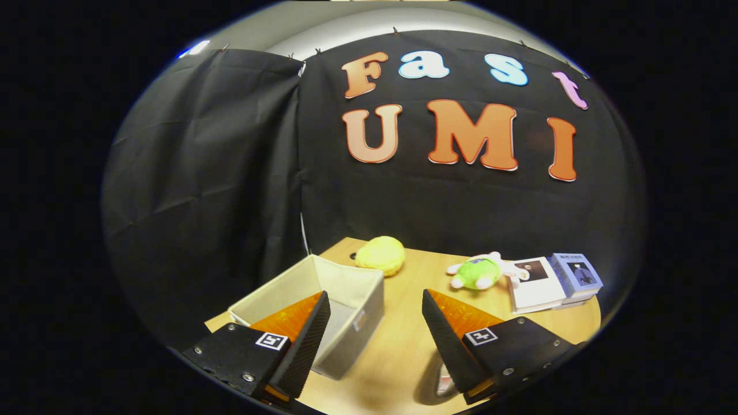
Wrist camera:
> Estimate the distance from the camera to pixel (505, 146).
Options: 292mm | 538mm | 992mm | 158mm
538mm
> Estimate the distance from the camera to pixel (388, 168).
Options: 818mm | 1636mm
818mm
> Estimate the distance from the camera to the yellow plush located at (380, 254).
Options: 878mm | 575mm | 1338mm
575mm
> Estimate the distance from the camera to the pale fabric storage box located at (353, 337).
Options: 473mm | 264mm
264mm
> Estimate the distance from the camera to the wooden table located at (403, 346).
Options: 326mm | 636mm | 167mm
326mm
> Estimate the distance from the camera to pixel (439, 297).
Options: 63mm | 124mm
124mm
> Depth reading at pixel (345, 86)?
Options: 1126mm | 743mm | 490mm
743mm
